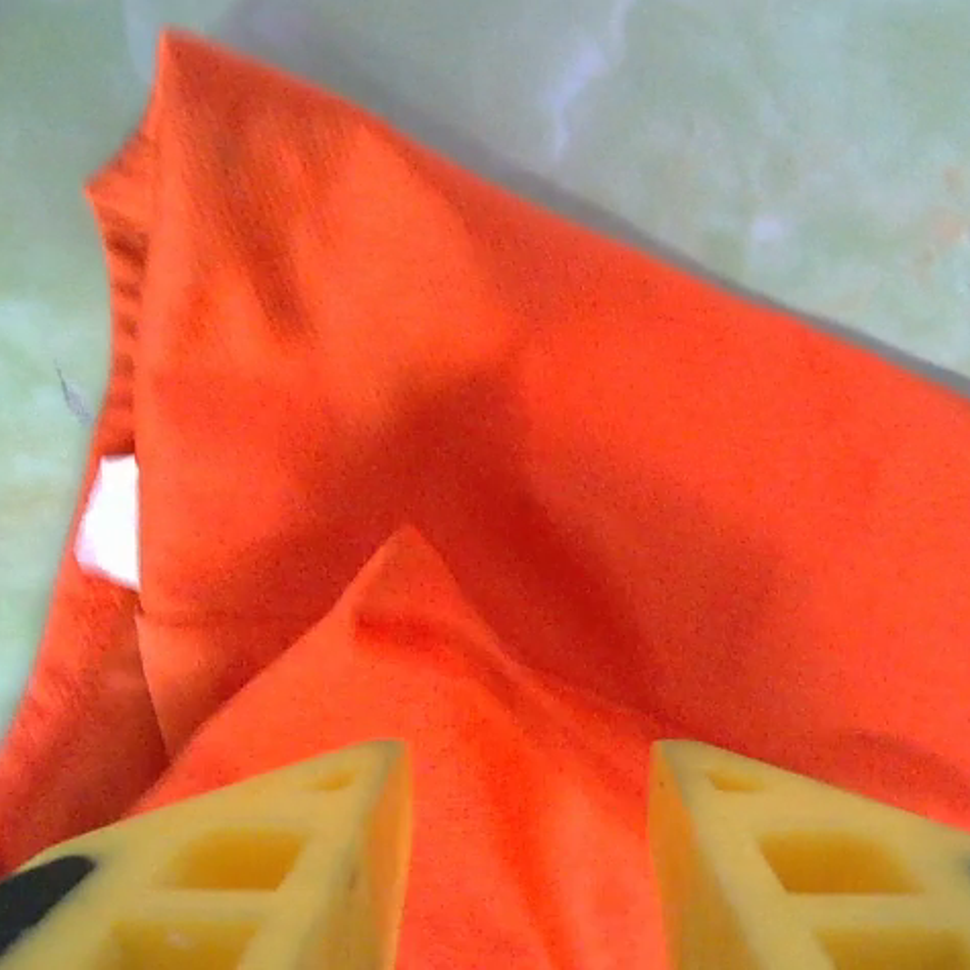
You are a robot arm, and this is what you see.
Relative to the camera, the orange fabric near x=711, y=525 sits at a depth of 19 centimetres.
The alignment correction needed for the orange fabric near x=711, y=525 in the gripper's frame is 4 centimetres right and 3 centimetres down.
